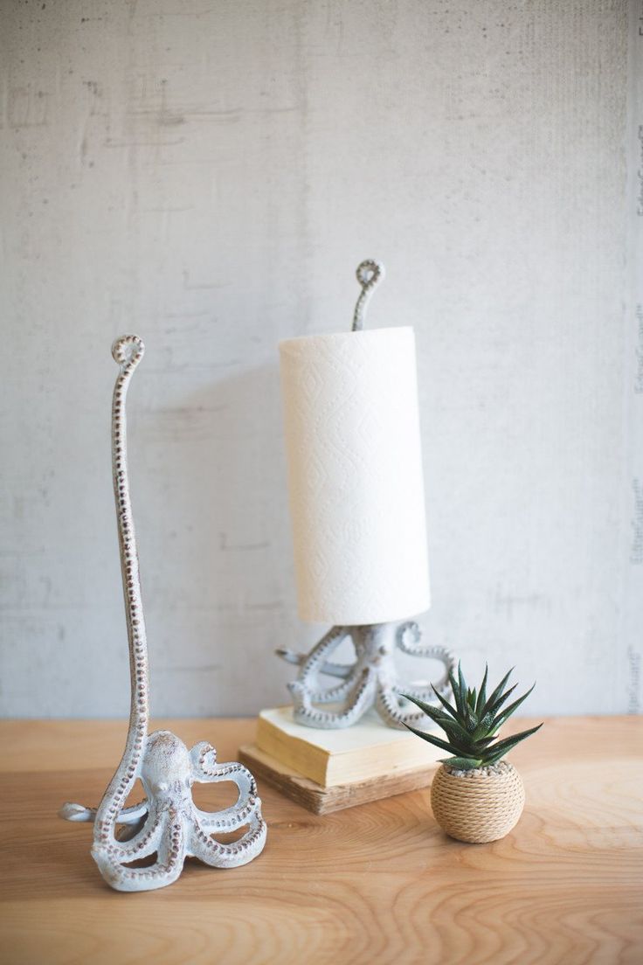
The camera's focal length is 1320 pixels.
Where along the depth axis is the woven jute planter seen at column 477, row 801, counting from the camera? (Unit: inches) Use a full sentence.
The depth of the woven jute planter seen at column 477, row 801 is 44.8in.
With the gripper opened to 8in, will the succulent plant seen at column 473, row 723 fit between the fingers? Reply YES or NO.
YES
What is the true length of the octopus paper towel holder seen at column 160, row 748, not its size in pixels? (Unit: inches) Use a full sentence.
End to end, the octopus paper towel holder seen at column 160, row 748 spans about 17.9in.
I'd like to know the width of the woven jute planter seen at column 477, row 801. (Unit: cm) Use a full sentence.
The physical width of the woven jute planter seen at column 477, row 801 comes out to 8.1cm.
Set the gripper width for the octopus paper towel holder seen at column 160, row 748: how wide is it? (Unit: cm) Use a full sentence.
The true width of the octopus paper towel holder seen at column 160, row 748 is 15.6cm.
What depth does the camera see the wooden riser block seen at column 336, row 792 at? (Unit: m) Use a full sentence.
Measured from the camera, the wooden riser block seen at column 336, row 792 is 1.227m away.
